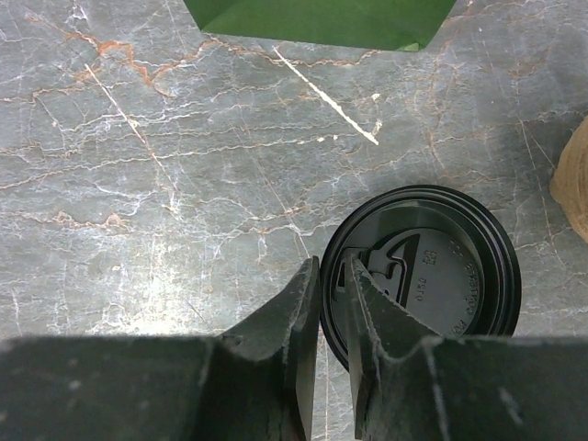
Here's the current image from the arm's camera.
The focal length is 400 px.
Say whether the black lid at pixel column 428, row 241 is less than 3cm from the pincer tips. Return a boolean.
False

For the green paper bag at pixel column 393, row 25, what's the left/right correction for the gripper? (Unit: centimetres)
About 2.7cm right, I think.

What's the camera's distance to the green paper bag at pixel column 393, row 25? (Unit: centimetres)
About 17.3cm from the camera.

